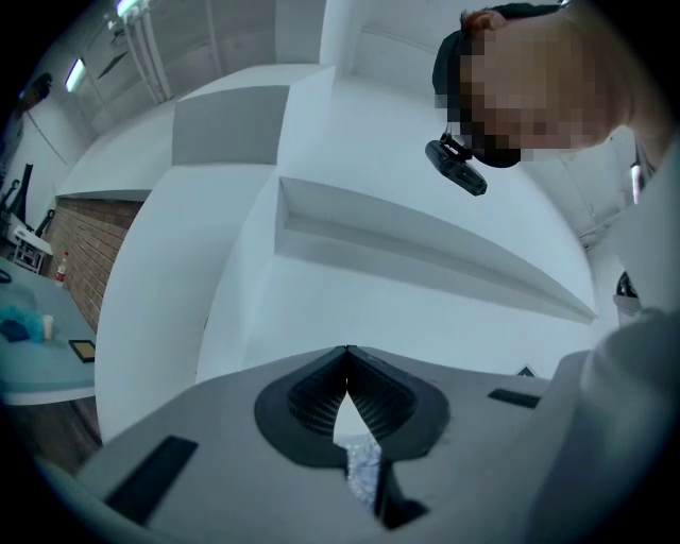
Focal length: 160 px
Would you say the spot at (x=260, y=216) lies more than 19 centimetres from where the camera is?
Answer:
Yes
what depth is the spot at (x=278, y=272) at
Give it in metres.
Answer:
About 0.438 metres from the camera.
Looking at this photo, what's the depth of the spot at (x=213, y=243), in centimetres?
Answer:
24.7 centimetres from the camera.
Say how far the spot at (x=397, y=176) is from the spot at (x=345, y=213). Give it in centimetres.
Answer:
Just about 18.2 centimetres.
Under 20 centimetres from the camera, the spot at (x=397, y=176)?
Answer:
No
